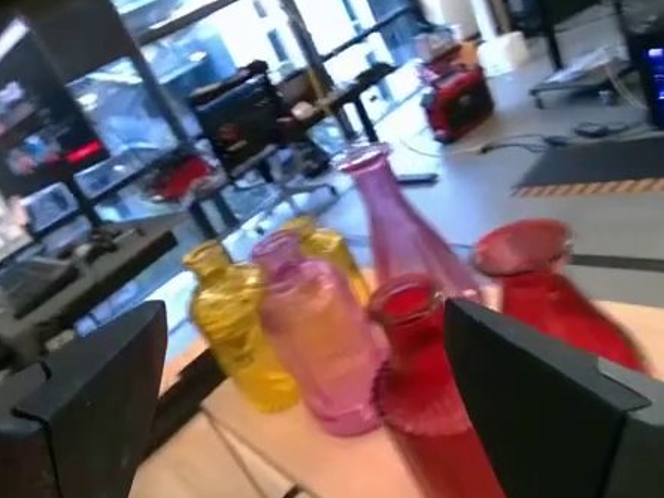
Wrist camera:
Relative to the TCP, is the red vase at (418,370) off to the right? Yes.
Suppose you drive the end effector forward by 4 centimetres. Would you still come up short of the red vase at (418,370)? Yes.
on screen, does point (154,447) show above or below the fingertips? Below.
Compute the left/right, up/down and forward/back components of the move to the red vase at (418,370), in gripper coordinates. 4.7 centimetres right, 5.3 centimetres down, 5.2 centimetres forward.
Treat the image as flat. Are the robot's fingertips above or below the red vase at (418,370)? Above.
